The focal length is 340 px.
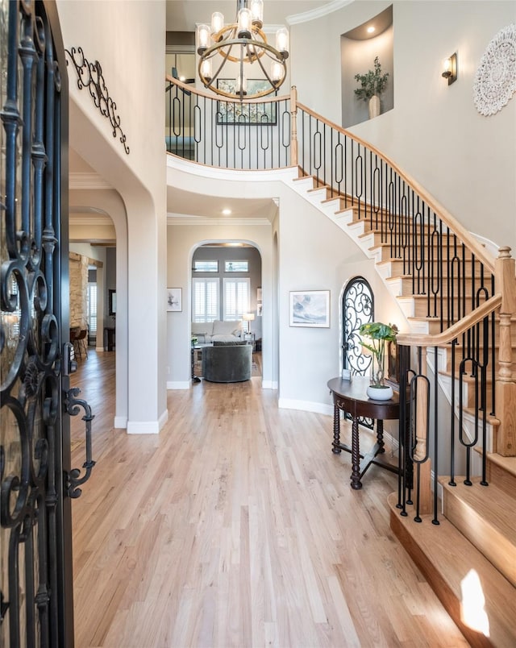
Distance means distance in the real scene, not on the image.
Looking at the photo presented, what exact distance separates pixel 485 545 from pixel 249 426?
2806 millimetres

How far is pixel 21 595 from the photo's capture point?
3.23 feet

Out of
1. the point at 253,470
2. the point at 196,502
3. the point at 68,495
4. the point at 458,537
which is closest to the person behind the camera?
the point at 68,495

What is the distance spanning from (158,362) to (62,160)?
316cm

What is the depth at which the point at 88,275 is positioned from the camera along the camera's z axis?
40.2 feet

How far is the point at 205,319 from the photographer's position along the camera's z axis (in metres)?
12.6

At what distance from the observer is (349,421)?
443 cm

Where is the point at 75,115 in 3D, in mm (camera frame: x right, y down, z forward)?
(-1152, -1314, 2168)

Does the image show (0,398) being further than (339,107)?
No

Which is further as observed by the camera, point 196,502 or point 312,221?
point 312,221

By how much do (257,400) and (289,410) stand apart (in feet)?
2.42

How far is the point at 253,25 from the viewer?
302 centimetres

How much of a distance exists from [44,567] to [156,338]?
10.2 feet

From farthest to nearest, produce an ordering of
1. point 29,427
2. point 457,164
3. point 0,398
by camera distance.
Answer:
point 457,164
point 29,427
point 0,398

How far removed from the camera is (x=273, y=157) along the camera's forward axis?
6.36 m

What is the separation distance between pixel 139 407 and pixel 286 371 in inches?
81.5

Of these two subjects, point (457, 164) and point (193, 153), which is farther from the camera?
point (193, 153)

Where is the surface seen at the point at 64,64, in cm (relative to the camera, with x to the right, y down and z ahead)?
(-66, -89, 118)

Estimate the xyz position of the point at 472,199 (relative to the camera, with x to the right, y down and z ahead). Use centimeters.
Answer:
(266, -154, 425)

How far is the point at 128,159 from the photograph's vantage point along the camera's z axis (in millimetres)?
3053

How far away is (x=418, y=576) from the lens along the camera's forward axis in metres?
1.82

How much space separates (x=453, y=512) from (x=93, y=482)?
2.68 m

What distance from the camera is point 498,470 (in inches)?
82.4
